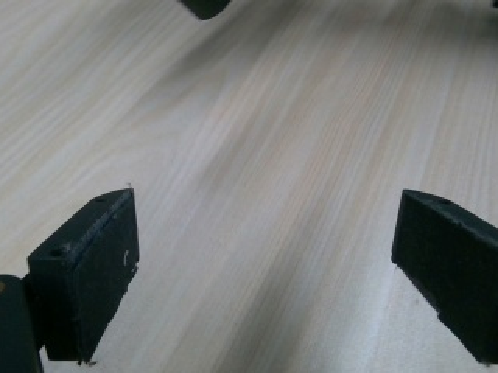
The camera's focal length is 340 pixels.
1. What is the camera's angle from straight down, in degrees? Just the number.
31
